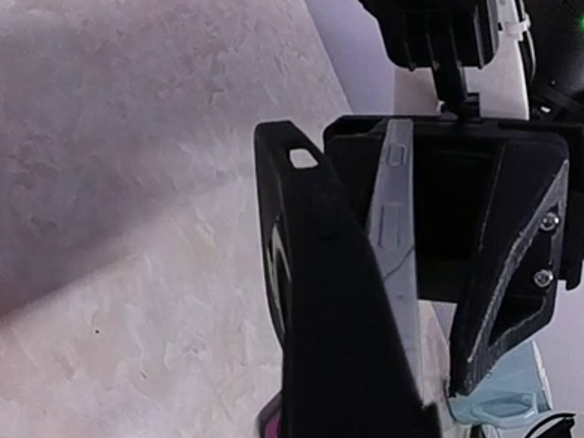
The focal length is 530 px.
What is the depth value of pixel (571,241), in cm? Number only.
16.9
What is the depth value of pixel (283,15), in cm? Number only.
52.5
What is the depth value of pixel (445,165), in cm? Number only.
15.9
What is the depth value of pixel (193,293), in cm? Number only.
25.3
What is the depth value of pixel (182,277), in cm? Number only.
25.0
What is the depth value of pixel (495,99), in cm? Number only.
17.6
